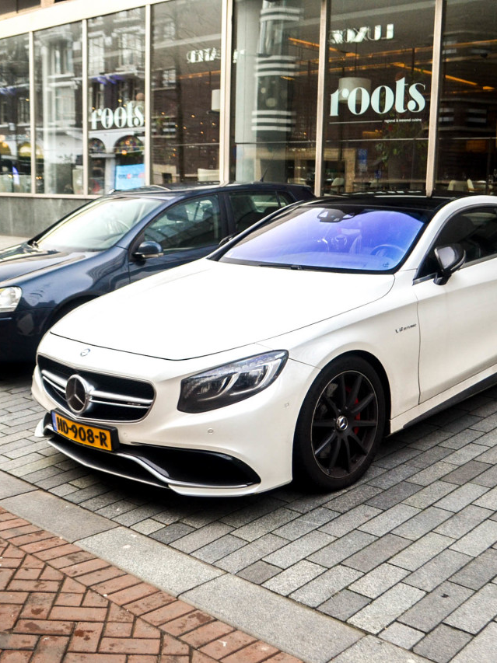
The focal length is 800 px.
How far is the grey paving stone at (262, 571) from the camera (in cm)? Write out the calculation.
Opposite edges: (236, 573), (281, 570)
Actual span ~ 19.9 cm
Span in the image = sqrt((281 - 236)**2 + (573 - 570)**2) = 45 px
Depth = focal length * actual span / span in the image = 800 * 19.9 / 45 = 353.8 cm
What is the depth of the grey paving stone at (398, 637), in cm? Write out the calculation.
Opposite edges: (378, 635), (424, 634)
Actual span ~ 17.3 cm
Span in the image = sqrt((424 - 378)**2 + (635 - 634)**2) = 46 px
Depth = focal length * actual span / span in the image = 800 * 17.3 / 46 = 300.9 cm
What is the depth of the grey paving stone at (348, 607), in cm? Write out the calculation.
Opposite edges: (318, 608), (370, 599)
Actual span ~ 21.3 cm
Span in the image = sqrt((370 - 318)**2 + (608 - 599)**2) = 53 px
Depth = focal length * actual span / span in the image = 800 * 21.3 / 53 = 321.5 cm
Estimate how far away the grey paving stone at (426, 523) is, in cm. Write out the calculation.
Opposite edges: (391, 532), (453, 514)
Actual span ~ 31.7 cm
Span in the image = sqrt((453 - 391)**2 + (532 - 514)**2) = 65 px
Depth = focal length * actual span / span in the image = 800 * 31.7 / 65 = 390.2 cm
